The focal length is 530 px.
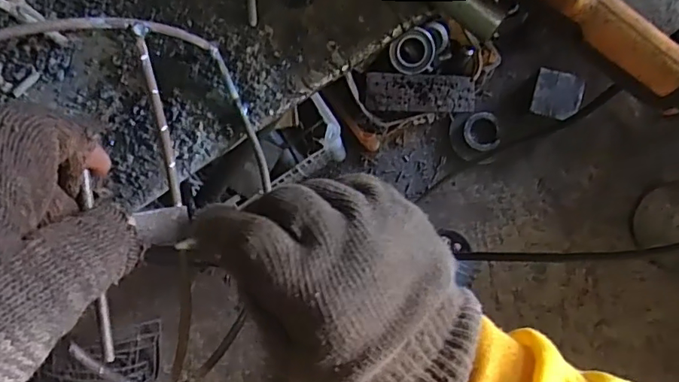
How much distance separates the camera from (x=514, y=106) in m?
1.197

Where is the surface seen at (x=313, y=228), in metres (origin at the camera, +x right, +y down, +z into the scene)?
(-0.011, 0.016, 0.223)

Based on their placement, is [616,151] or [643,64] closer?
[643,64]

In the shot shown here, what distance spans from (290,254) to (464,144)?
1009 millimetres

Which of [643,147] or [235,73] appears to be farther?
[643,147]

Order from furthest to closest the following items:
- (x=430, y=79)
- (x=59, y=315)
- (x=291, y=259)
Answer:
(x=430, y=79)
(x=291, y=259)
(x=59, y=315)

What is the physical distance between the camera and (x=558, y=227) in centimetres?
117.1

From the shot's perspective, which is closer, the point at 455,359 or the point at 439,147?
the point at 455,359

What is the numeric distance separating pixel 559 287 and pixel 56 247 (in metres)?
1.154

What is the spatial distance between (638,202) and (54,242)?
4.075 ft

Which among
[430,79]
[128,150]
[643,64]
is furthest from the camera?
[430,79]

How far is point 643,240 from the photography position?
1164mm

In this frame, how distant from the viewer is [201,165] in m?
0.336

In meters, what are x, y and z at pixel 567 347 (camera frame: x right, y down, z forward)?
(0.499, 0.342, 1.165)

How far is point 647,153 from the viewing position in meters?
1.145

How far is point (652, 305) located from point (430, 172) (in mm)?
549

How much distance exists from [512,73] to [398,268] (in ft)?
3.485

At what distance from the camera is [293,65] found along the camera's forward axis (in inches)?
13.46

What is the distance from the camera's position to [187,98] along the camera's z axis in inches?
13.41

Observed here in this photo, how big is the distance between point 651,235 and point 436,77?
1.966 ft

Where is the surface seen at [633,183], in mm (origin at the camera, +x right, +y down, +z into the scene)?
(647, -16, 1171)

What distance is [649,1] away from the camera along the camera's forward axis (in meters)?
1.157

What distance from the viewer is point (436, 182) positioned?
1.197 meters
